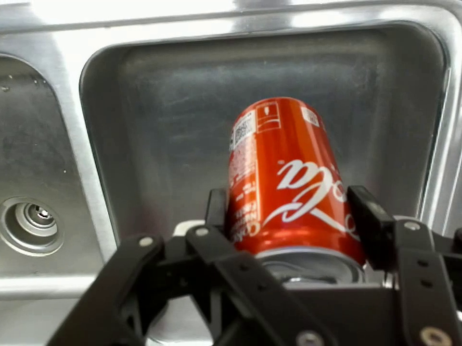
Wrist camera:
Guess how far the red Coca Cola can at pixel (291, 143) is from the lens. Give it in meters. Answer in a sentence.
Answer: The range from the camera to the red Coca Cola can at pixel (291, 143) is 0.146 meters.
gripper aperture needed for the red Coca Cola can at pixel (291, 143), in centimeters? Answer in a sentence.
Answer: Measured across, the red Coca Cola can at pixel (291, 143) comes to 4.8 centimeters.
